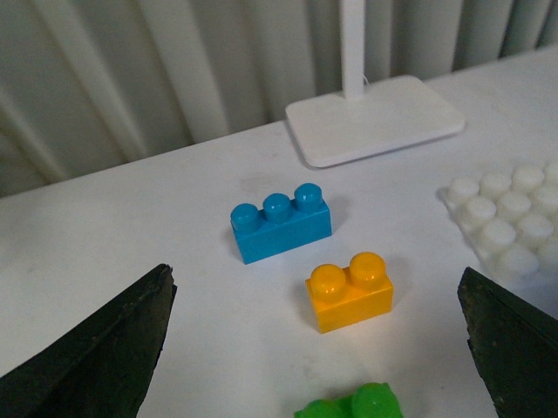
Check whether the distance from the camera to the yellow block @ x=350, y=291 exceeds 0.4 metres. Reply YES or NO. NO
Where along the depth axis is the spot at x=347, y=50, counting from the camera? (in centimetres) 47.7 centimetres
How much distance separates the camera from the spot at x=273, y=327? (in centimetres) 30.0 centimetres
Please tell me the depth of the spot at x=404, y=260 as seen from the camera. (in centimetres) 32.6 centimetres
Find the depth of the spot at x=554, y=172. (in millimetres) 341 millimetres
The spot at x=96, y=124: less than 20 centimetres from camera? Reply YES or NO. NO
